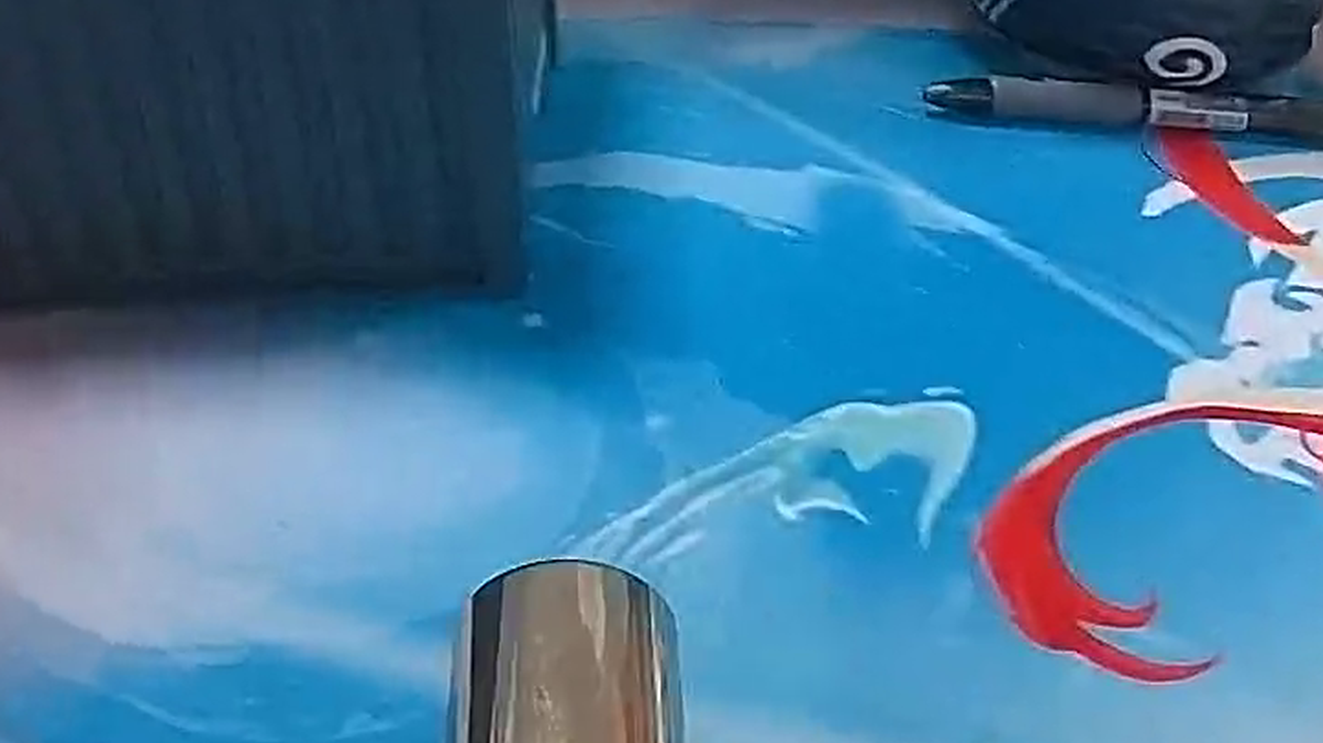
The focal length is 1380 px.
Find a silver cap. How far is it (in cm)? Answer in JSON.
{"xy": [569, 685], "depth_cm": 13.0}
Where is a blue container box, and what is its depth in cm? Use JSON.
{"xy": [96, 68], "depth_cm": 22.9}
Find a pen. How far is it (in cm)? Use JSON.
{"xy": [1142, 105], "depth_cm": 30.0}
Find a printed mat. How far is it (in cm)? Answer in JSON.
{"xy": [243, 490], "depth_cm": 22.6}
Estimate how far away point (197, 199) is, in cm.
24.9
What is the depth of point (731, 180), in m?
0.290
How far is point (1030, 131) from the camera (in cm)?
30.3
